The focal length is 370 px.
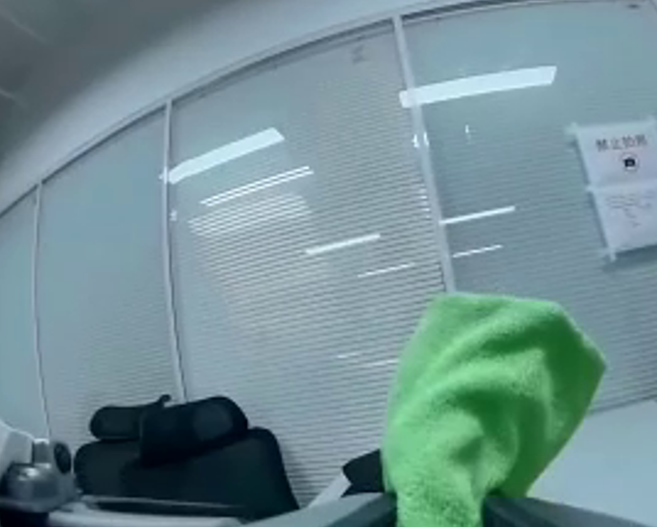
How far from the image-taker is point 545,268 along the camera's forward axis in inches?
40.53

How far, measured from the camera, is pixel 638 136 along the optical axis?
0.966 metres

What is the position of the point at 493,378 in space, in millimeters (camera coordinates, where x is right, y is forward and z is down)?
(48, 99, 35)

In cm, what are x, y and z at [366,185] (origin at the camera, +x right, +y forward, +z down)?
(12.6, 130.6, -27.6)

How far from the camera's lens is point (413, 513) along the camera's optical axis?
0.085 metres

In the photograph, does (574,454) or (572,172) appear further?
(572,172)

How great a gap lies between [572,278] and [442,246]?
0.439 m

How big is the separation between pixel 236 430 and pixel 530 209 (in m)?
1.226

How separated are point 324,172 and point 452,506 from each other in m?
1.354

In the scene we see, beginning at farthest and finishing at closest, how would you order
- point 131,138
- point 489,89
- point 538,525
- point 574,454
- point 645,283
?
1. point 131,138
2. point 489,89
3. point 645,283
4. point 574,454
5. point 538,525

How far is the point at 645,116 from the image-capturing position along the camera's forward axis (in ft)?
3.192

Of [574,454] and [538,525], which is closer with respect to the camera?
[538,525]

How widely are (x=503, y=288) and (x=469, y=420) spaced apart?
1.100m

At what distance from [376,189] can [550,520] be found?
1269mm

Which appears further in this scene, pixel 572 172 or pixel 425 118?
pixel 425 118

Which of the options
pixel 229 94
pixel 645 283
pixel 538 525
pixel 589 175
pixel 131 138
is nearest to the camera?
pixel 538 525

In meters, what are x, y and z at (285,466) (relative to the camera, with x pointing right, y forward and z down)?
(-0.182, 1.224, 0.707)

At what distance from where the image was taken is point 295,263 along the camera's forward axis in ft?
4.437

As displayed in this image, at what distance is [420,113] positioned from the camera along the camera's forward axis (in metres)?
1.287

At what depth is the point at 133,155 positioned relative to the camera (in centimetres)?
180.9

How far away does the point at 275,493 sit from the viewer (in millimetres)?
1095

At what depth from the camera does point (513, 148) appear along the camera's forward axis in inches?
44.85

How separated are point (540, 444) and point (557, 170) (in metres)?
1.249
